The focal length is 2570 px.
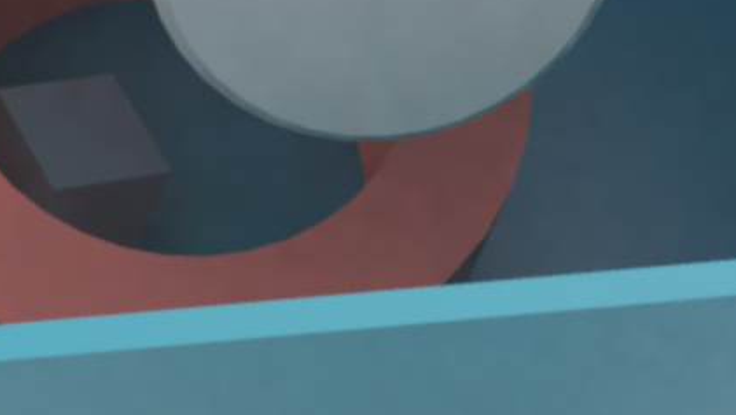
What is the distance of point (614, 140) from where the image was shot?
1.547 ft

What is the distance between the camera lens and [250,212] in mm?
464

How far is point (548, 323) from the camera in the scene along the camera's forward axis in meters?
0.28

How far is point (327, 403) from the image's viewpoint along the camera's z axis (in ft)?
0.96

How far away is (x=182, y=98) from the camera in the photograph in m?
0.47

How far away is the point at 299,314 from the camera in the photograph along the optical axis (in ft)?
0.90

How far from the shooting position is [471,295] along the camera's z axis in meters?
0.28
